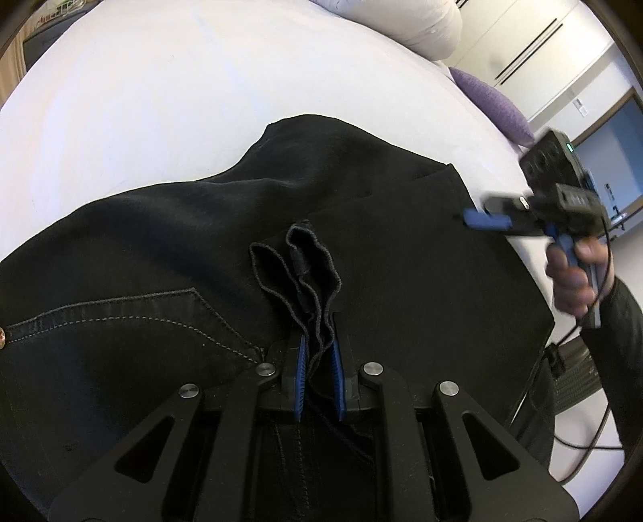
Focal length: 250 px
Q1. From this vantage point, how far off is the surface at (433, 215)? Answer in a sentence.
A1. The camera is separated from the surface at (433, 215) by 19.5 cm.

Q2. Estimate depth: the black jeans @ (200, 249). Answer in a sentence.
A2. From where the picture was taken, the black jeans @ (200, 249) is about 10.8 cm away.

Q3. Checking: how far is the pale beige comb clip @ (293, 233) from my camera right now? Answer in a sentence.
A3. No pale beige comb clip in view, so I can't say.

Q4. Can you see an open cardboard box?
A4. No.

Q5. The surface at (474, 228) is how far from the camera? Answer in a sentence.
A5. Looking through the camera, the surface at (474, 228) is about 21.1 cm away.

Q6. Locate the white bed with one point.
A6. (180, 88)

